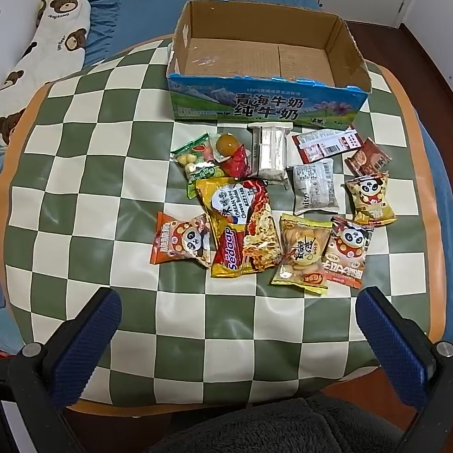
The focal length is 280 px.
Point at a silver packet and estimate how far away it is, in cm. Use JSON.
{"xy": [269, 151], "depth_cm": 44.8}
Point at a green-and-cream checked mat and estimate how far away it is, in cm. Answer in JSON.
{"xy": [88, 188], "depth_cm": 41.5}
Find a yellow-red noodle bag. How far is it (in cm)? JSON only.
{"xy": [241, 227], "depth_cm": 41.8}
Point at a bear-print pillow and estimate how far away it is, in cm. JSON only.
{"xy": [47, 44], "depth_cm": 93.8}
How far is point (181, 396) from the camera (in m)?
0.364
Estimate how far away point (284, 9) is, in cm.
44.7
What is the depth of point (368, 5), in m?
1.651
